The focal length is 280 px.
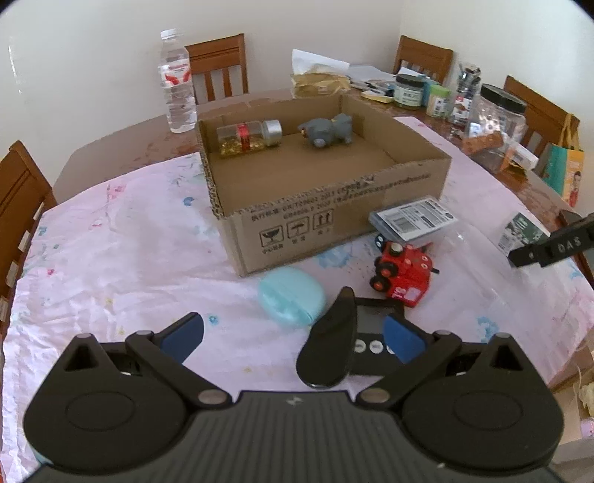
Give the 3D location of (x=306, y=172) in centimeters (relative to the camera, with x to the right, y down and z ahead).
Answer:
(1.5, -9.8, 34.2)

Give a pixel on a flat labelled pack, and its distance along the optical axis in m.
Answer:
(412, 219), 0.246 m

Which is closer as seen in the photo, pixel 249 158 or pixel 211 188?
pixel 211 188

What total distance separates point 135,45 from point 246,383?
132.1cm

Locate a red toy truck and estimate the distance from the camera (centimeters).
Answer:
(402,271), 20.4 centimeters

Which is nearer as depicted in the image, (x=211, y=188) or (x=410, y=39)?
(x=211, y=188)

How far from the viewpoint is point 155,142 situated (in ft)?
1.551

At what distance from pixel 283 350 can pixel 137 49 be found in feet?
4.284

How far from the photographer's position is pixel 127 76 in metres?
0.880

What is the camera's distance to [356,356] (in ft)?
0.636

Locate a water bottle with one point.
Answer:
[177, 99]

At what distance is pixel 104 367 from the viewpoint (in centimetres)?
6.2

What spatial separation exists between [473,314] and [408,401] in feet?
0.711

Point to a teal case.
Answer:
[291, 297]

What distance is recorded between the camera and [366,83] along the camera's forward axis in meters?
0.660

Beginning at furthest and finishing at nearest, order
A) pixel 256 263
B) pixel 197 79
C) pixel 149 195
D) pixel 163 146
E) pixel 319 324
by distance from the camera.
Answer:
pixel 197 79 > pixel 163 146 > pixel 149 195 > pixel 256 263 > pixel 319 324

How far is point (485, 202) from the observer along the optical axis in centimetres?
32.6

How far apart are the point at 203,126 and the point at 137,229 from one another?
174mm

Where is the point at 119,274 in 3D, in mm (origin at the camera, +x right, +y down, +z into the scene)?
(-187, 27, 254)

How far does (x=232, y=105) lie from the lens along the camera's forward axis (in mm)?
578

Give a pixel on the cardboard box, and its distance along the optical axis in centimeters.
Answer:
(334, 207), 23.5 centimeters

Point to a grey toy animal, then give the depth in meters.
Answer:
[327, 130], 0.355 meters

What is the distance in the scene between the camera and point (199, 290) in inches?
9.61
